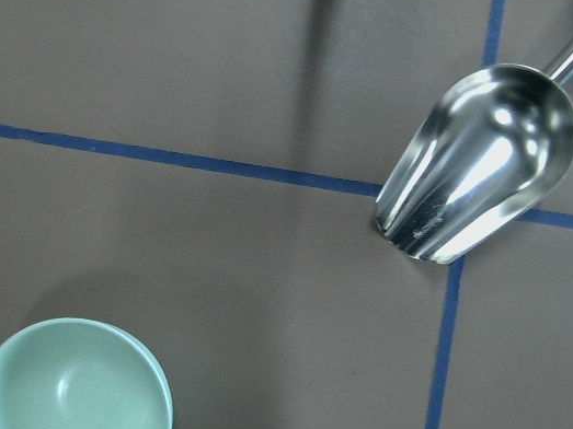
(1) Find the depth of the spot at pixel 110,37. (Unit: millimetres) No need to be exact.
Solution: About 399 mm.
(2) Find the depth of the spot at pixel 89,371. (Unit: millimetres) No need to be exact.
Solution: About 379 mm.
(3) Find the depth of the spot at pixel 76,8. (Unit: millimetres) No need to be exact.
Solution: About 402 mm.
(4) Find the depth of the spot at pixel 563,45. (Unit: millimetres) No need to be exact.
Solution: About 384 mm.
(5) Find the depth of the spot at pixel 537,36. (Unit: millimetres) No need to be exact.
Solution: About 385 mm.
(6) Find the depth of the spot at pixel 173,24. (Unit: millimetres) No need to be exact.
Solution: About 398 mm.
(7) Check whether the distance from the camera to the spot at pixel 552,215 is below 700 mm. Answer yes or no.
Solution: Yes.
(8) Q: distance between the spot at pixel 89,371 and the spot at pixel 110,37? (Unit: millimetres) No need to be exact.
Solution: About 259 mm.
